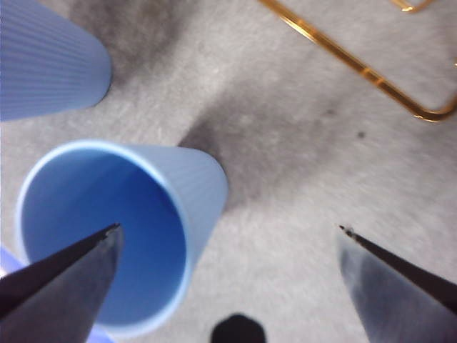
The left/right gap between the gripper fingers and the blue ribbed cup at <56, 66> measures 10 centimetres to the left.
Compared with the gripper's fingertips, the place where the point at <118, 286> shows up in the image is lower.
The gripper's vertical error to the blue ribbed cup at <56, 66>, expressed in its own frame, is 6 centimetres up.
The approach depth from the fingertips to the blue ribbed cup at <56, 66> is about 7 centimetres.
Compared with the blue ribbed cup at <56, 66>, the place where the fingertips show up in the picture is lower.
